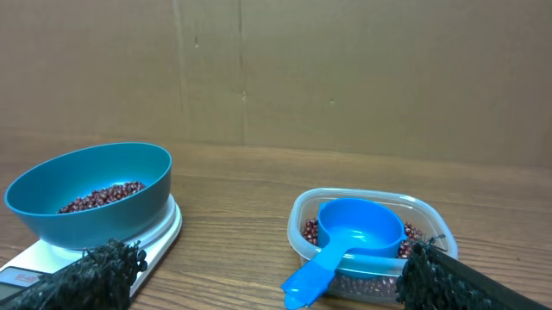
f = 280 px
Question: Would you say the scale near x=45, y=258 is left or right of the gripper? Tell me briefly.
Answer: To line up with the scale near x=45, y=258, the gripper must shift left.

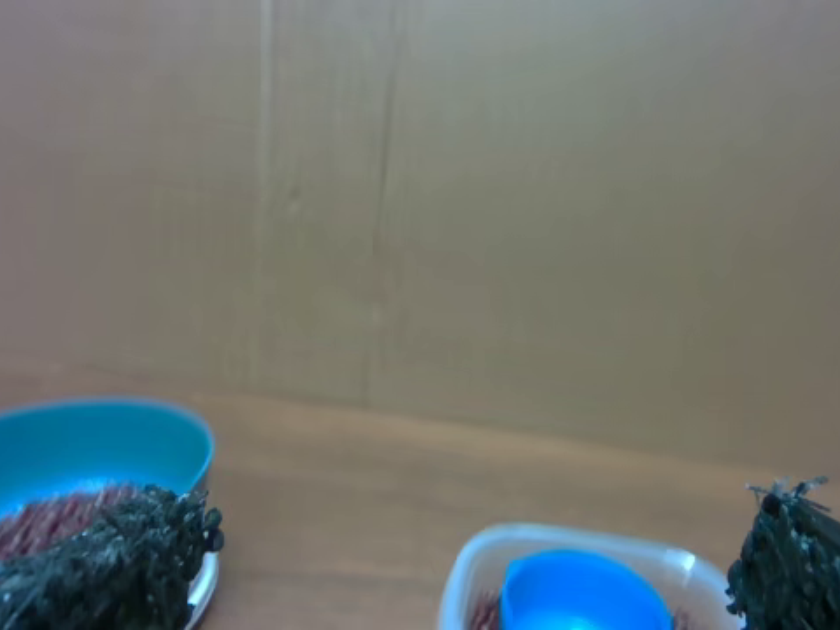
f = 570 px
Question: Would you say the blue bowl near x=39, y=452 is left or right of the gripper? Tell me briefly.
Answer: To line up with the blue bowl near x=39, y=452, the gripper must shift left.

